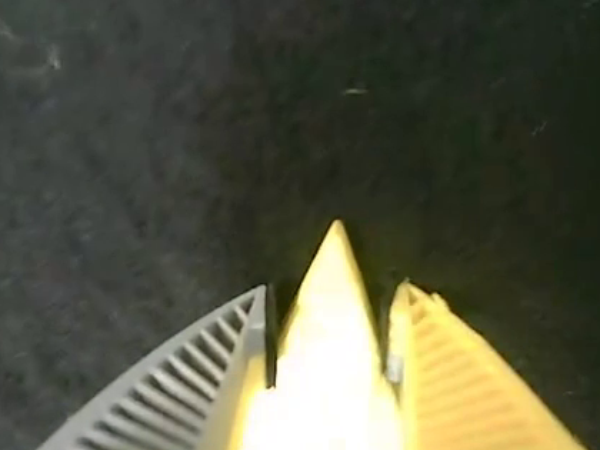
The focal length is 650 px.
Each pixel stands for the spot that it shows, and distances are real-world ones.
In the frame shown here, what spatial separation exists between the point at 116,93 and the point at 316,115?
30 millimetres

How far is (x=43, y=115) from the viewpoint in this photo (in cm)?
10.0

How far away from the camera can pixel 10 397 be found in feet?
0.40

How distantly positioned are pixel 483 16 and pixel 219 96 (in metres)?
0.04

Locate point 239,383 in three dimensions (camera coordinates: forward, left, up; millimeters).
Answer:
(103, 9, -25)

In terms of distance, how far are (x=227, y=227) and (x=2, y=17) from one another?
0.04m

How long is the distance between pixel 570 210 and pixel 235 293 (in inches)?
2.21

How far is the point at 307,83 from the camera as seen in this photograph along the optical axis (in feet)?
0.31

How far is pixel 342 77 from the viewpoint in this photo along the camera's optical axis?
95 mm

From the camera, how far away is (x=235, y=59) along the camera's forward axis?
9.5 cm

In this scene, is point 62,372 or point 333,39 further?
point 62,372

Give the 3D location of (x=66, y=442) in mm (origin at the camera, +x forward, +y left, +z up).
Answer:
(89, 31, -29)

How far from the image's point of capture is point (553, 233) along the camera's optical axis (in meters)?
0.10

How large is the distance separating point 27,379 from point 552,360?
9.3 cm

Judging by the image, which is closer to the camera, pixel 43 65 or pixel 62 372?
pixel 43 65

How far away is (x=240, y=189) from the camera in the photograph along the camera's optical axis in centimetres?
10.3

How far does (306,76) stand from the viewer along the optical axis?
9.5cm

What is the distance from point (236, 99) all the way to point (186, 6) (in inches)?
0.58

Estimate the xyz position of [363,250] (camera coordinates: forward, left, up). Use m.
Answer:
(0.107, -0.011, -0.004)

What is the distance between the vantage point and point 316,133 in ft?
0.32
